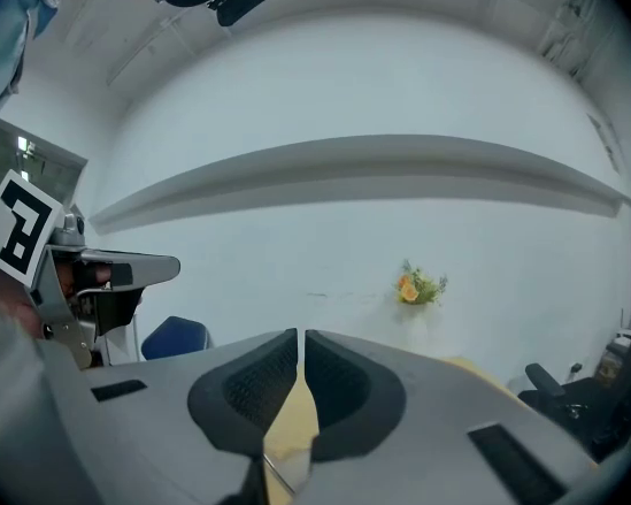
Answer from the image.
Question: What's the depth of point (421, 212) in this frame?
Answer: 60.8 centimetres.

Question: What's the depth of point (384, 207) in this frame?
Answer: 63.1 centimetres.

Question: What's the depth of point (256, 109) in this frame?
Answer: 58.1 centimetres.

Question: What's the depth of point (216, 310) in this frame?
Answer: 70.4 centimetres.

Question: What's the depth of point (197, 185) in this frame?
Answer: 76.2 centimetres.

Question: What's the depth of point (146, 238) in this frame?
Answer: 82.7 centimetres.

